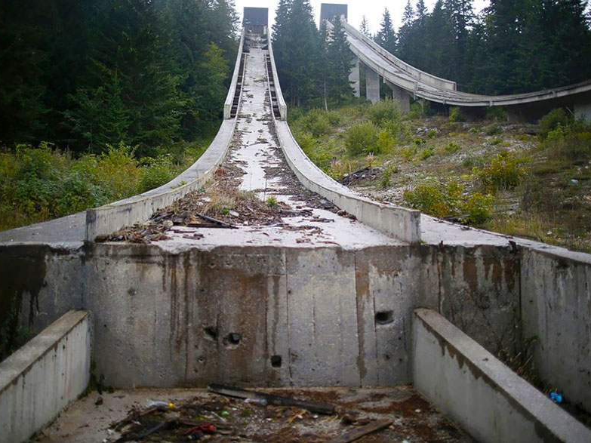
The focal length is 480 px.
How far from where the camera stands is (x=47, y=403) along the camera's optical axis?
385cm

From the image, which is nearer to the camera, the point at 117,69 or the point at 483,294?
the point at 483,294

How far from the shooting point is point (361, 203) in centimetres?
786

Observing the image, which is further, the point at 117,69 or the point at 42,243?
the point at 117,69

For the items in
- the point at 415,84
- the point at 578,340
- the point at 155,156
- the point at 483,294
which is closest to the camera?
the point at 578,340

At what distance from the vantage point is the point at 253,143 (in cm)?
2100

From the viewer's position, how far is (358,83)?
45.4m

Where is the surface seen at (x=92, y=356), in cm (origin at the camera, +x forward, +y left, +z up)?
(475, 204, -135)

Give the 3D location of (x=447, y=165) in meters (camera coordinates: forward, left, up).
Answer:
(14.93, -4.73, 1.73)

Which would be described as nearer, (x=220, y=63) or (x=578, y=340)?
(x=578, y=340)

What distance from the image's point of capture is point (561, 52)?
26088 mm

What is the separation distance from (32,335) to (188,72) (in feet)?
76.3

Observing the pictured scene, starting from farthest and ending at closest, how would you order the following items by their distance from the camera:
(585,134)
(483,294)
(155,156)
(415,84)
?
(415,84), (155,156), (585,134), (483,294)

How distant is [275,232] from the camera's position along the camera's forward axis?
21.7ft

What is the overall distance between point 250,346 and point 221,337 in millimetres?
312

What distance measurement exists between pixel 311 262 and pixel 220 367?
140cm

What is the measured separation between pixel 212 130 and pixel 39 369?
26.9 metres

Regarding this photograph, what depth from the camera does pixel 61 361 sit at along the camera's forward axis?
13.5ft

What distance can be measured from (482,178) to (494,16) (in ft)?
92.3

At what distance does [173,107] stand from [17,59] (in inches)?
284

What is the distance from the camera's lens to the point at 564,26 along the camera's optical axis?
2660cm

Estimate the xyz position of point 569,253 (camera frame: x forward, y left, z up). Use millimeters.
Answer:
(4699, -2662, -315)

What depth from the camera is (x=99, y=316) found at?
4.78 metres
